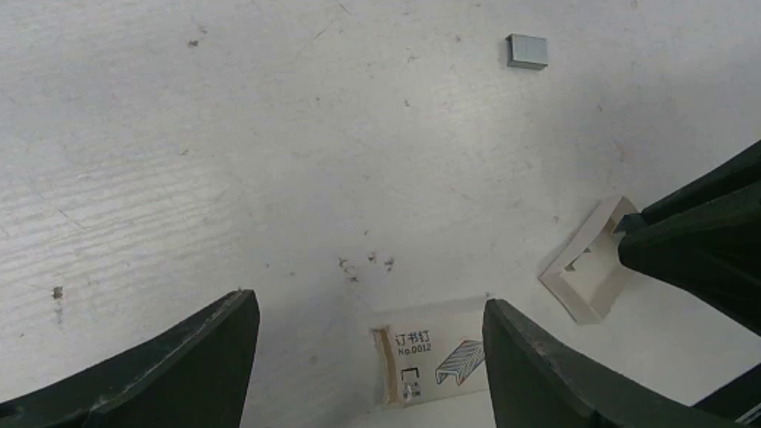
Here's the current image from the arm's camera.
Input: Tell me whether the tiny grey square at (x=528, y=50) is left or right of the end effector.
Options: right | left
Output: right
Input: How far is the tiny grey square at (x=528, y=50) beyond where the jaws currently end, along the gripper axis?
Options: 27.0 cm | 14.4 cm | 94.8 cm | 50.6 cm
Output: 14.4 cm
